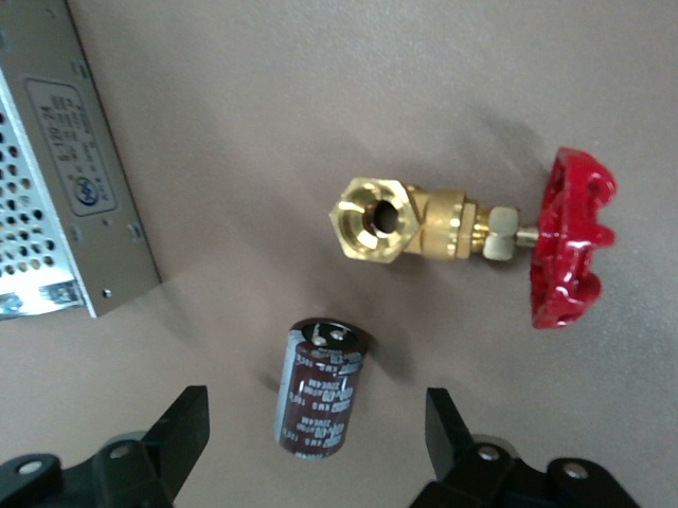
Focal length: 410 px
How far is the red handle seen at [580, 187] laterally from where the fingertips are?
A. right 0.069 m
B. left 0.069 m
A

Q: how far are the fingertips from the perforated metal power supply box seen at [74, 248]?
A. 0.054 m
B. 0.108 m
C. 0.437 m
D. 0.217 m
B

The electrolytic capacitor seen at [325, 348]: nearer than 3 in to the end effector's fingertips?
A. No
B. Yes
B

